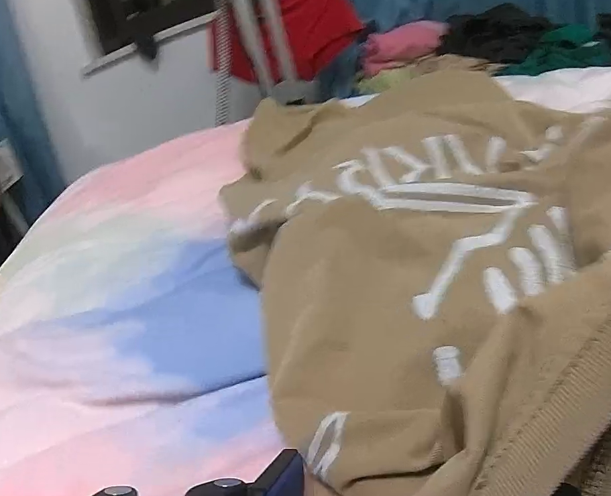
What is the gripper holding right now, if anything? Nothing that can be seen
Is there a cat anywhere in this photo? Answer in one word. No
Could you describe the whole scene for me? A tan garment with white lettering and a white drawn design lies rumpled on a bed with a pink, blue and white sheet. Behind it are piles of clothes in colours such as pink, black and green, along with something red hanging near some pale poles. A pale wall and blue curtain-like fabric are in the background.
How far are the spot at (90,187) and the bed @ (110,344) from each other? About 14.8 in, straight-line.
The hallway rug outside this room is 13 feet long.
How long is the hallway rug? 13 feet
